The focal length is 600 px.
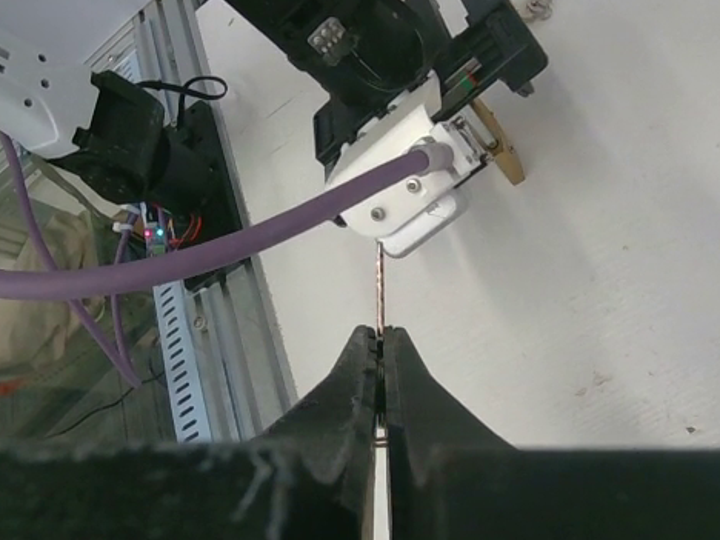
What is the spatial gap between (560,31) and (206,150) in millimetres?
336

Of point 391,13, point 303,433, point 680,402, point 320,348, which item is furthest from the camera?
point 320,348

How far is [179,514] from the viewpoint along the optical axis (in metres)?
0.032

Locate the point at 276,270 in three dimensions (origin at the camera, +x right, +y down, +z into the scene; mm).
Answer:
(-69, 0, 501)

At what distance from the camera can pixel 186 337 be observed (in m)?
0.538

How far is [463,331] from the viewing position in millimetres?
398

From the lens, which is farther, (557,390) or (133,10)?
(133,10)

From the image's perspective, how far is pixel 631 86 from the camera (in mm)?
384

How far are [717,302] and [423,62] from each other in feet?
0.688

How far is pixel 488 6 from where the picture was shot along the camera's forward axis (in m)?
0.287

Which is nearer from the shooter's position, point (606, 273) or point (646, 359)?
point (646, 359)

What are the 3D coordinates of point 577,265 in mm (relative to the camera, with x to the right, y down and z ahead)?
(137, -3, 370)

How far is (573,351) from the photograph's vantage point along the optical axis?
0.357 m

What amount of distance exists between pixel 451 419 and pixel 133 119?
451 mm

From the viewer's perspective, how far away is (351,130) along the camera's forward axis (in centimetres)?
29.3

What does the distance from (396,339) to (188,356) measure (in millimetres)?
434

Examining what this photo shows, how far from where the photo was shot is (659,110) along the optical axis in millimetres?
370

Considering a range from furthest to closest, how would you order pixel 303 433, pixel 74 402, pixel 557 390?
pixel 74 402, pixel 557 390, pixel 303 433

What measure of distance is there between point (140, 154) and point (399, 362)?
41.6 centimetres

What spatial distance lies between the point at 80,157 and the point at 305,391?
241 millimetres

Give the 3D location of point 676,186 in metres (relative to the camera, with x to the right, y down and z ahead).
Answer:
(0.191, -0.050, 0.351)

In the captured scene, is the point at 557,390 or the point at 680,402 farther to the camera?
the point at 557,390

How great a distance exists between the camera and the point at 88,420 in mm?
875
